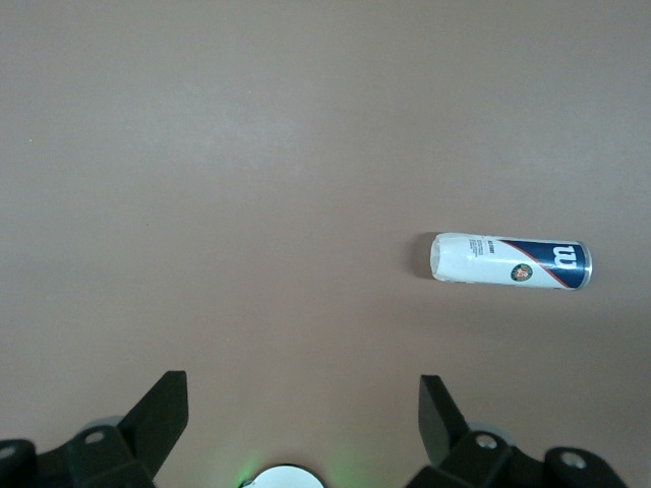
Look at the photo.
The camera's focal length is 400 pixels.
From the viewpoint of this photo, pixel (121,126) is 24.7 inches away.
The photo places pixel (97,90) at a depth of 24.4 inches.
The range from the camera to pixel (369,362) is 26.4 inches.
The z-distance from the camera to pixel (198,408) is 27.5 inches.
